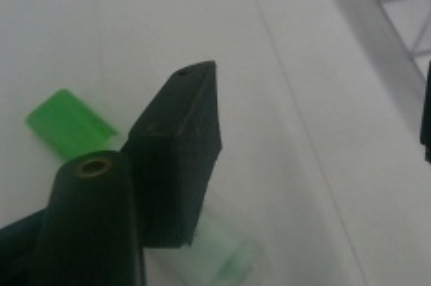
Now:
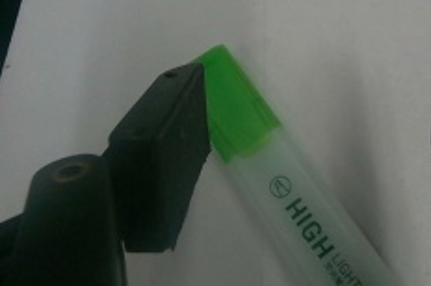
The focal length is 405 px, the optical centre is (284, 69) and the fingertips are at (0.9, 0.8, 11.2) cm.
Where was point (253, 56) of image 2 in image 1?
[94, 93]
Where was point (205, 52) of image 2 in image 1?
[49, 97]
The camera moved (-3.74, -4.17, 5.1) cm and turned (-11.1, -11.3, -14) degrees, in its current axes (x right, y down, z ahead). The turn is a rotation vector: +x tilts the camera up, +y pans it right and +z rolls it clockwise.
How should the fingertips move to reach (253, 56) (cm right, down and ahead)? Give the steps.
In image 1: (94, 93)
Lens distortion: small
With the camera's turn undone = (94, 93) rotated by (11.1, 11.3, 14) degrees = (191, -19)
Parallax in y = -19 − 56 = -75 px
Pixels from centre = -19 − 69 = -88 px
Depth = (focal length × move down − pixels from centre × move ahead) ÷ parallax = (405 × (-4.17) − (-88) × 5.1) ÷ (-75) = (-1688.85 − (-448.8)) ÷ (-75) = -1240.05 ÷ (-75) = 16.5 cm
Right of the camera = (x − centre x) × depth ÷ focal length = (253 − 284) × 16.5 ÷ 405 = -1.3 cm
Down from the camera = (y − centre y) × depth ÷ focal length = (56 − 69) × 16.5 ÷ 405 = -0.5 cm
Offset = (right, down, depth) − fingertips = (-1.3, -0.5, 16.5) − (0.9, 0.8, 11.2) = (-2.2, -1.3, 5.3) cm
Would the fingertips close on that exact spot? no
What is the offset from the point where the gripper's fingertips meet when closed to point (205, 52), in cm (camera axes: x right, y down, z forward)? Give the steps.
In image 1: (49, 97)
Lens distortion: small
With the camera's turn undone = (49, 97) rotated by (11.1, 11.3, 14) degrees = (152, -25)
Parallax in y = -25 − 52 = -77 px
Pixels from centre = -25 − 69 = -94 px
Depth = (focal length × move down − pixels from centre × move ahead) ÷ parallax = (405 × (-4.17) − (-94) × 5.1) ÷ (-77) = (-1688.85 − (-479.4)) ÷ (-77) = -1209.45 ÷ (-77) = 15.7 cm
Right of the camera = (x − centre x) × depth ÷ focal length = (205 − 284) × 15.7 ÷ 405 = -3.1 cm
Down from the camera = (y − centre y) × depth ÷ focal length = (52 − 69) × 15.7 ÷ 405 = -0.7 cm
Offset = (right, down, depth) − fingertips = (-3.1, -0.7, 15.7) − (0.9, 0.8, 11.2) = (-4.0, -1.5, 4.5) cm
Would the fingertips close on that exact spot? no
